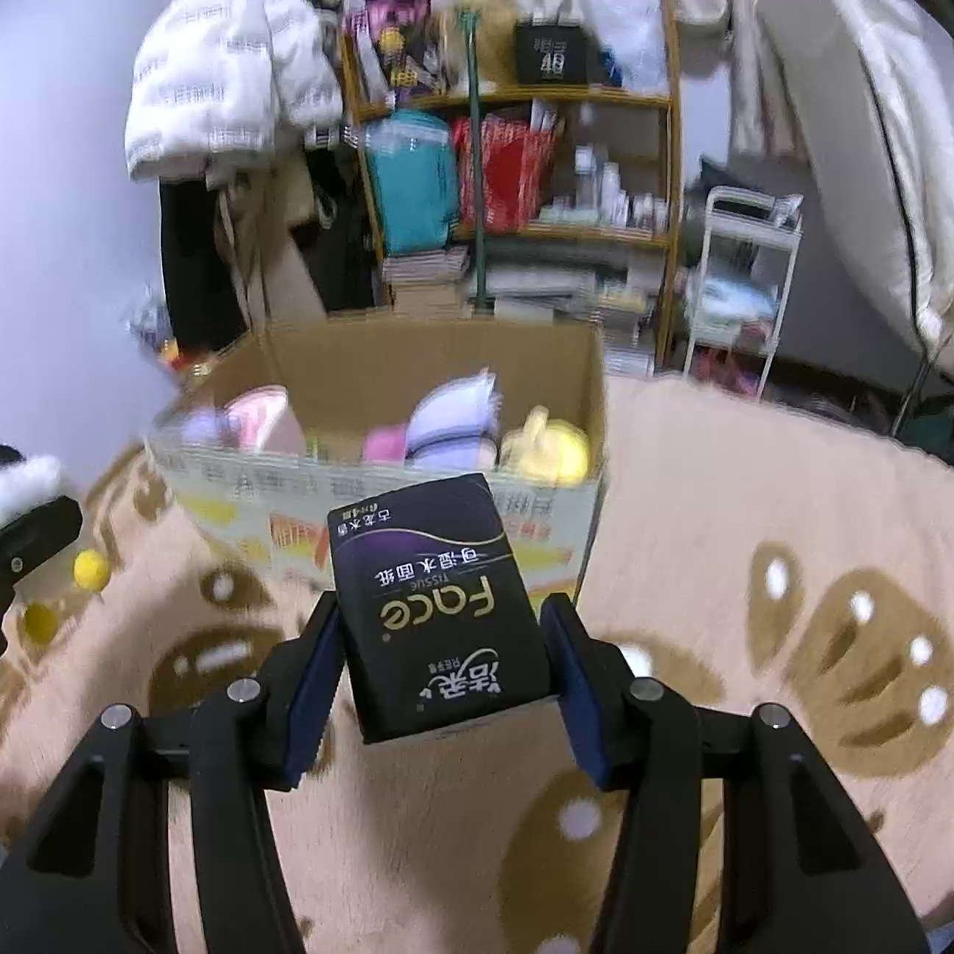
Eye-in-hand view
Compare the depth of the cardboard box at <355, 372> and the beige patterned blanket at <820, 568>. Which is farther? The cardboard box.
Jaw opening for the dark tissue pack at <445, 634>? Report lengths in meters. 0.043 meters.
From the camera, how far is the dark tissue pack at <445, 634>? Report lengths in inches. 3.9 inches.
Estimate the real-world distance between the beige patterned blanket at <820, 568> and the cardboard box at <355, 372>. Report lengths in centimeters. 37.1 centimeters.
